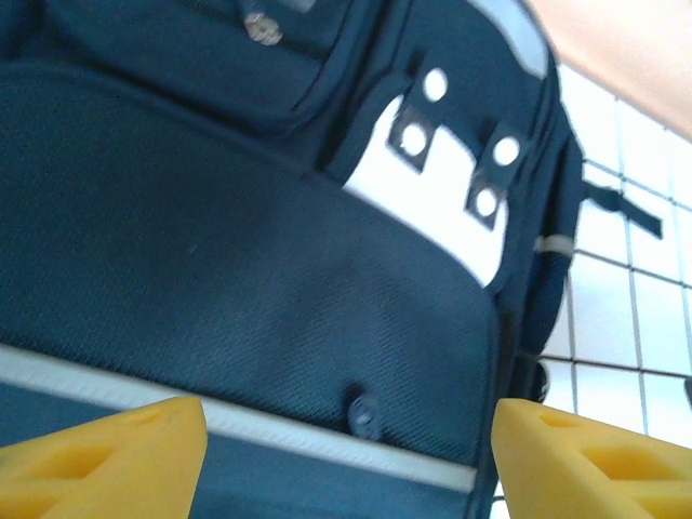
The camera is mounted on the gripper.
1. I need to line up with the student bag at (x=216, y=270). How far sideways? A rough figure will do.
Left: 5 cm.
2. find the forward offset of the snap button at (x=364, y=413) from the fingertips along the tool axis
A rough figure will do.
5 cm.
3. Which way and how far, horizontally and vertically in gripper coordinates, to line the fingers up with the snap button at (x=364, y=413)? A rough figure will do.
Right: 1 cm / down: 5 cm.
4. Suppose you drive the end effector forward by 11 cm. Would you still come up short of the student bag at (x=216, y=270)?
No.
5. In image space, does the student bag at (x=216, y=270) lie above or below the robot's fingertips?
Above.
